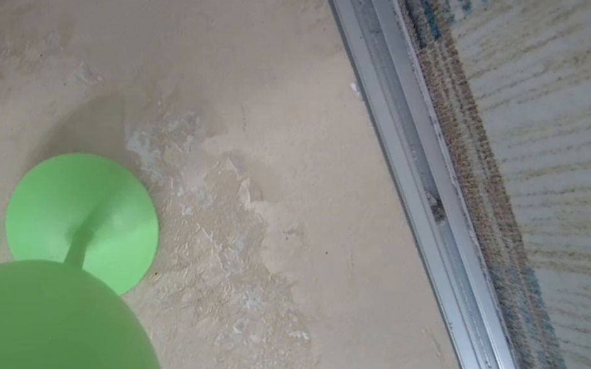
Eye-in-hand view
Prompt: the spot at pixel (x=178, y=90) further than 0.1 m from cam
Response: yep

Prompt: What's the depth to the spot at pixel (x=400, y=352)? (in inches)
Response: roughly 9.9 in

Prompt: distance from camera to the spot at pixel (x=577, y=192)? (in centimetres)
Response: roughly 25.1 cm

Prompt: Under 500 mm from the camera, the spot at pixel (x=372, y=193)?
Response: yep

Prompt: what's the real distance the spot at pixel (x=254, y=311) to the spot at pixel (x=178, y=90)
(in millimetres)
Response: roughly 119 mm

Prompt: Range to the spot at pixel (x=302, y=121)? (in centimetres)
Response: roughly 24.5 cm

